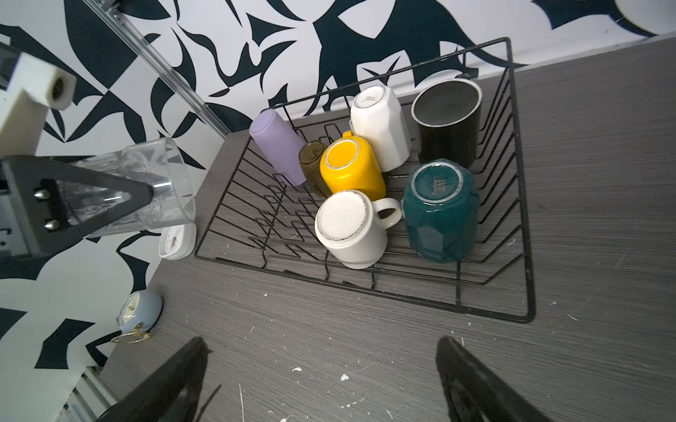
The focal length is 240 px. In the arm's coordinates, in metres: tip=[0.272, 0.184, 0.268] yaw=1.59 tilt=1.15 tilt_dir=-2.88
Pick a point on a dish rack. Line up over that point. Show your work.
Dish rack: pixel (282, 239)
Where the gripper would land: (424, 376)
Gap right in the image ≈ -0.198 m
Gap up in the image ≈ 0.209 m
Image right, in the arm's axes = (cos(yaw), sin(yaw)) = (cos(1.59), sin(1.59)) = (-0.019, 1.000)
Image up, in the arm's axes = (-sin(yaw), cos(yaw)) = (-1.000, -0.019)
Move = gap right × image right + gap up × image up = -0.198 × (-0.019, 1.000) + 0.209 × (-1.000, -0.019) = (-0.205, -0.202) m
Target = tip + move = (0.272, 0.184) + (-0.205, -0.202) = (0.067, -0.018) m
Distance to move = √((-0.205)² + (-0.202)²) = 0.288 m
Lined up before the move (within 0.02 m)? 0.288 ≥ 0.02, so no
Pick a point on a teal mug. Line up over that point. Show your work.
Teal mug: pixel (440, 203)
Where the gripper would land: (424, 376)
Gap right in the image ≈ 0.066 m
Gap up in the image ≈ 0.123 m
Image right, in the arm's axes = (cos(yaw), sin(yaw)) = (cos(1.59), sin(1.59)) = (-0.019, 1.000)
Image up, in the arm's axes = (-sin(yaw), cos(yaw)) = (-1.000, -0.019)
Move = gap right × image right + gap up × image up = 0.066 × (-0.019, 1.000) + 0.123 × (-1.000, -0.019) = (-0.124, 0.064) m
Target = tip + move = (0.272, 0.184) + (-0.124, 0.064) = (0.148, 0.248) m
Distance to move = √((-0.124)² + 0.064²) = 0.140 m
Lined up before the move (within 0.02 m)? 0.140 ≥ 0.02, so no
